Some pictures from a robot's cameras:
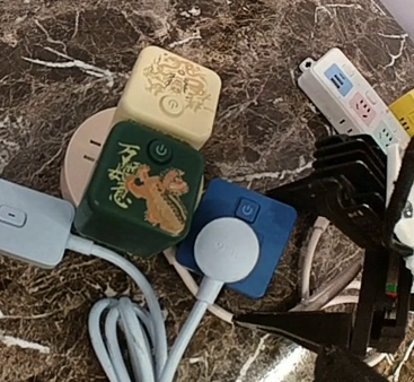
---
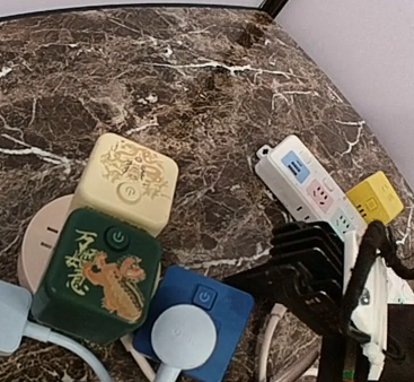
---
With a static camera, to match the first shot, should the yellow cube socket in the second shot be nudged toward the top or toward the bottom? toward the top
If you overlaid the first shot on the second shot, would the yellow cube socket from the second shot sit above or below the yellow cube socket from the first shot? below
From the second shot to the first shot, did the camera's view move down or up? down
